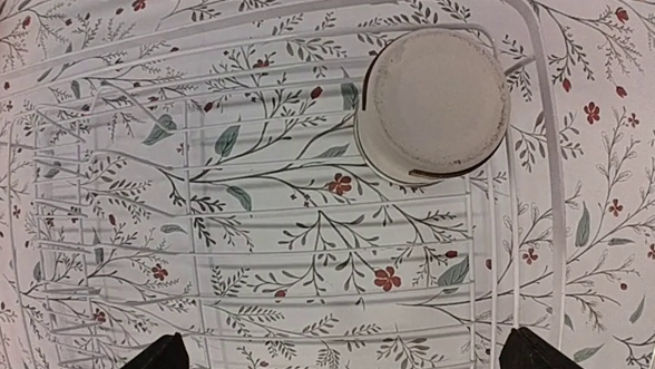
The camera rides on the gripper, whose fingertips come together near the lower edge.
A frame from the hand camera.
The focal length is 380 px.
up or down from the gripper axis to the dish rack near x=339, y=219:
down
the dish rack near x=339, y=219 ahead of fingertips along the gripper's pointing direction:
16.2 centimeters
